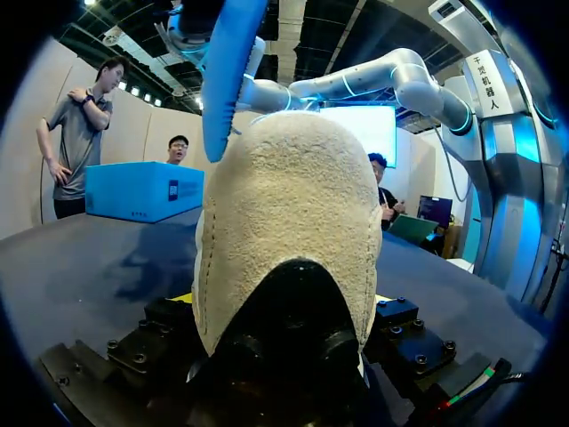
- What's the depth to point (369, 205) (centimetres)? Round it.
- Around 8 cm
- Depth check: which is nearer the camera, point (188, 277) or point (132, 149)?
- Point (188, 277)
- From where the camera sits, does point (163, 174) lie nearer than point (362, 245)? (yes/no)
- No
- What's the z-distance of point (155, 164) from the camera (centimetres)? Round it.
- Around 33 cm
- How far does the camera sit from point (190, 277) (centimetres)? Round it.
- Around 18 cm
